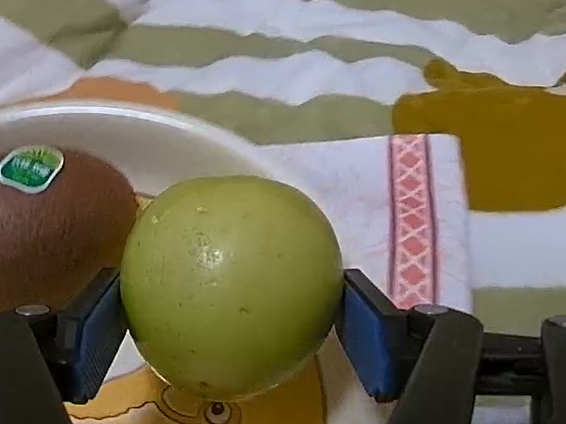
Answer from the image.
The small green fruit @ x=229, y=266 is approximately 47 mm in width.
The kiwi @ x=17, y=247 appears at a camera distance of 174 mm.
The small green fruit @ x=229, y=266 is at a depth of 119 mm.
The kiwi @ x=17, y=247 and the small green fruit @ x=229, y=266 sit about 83 mm from each other.
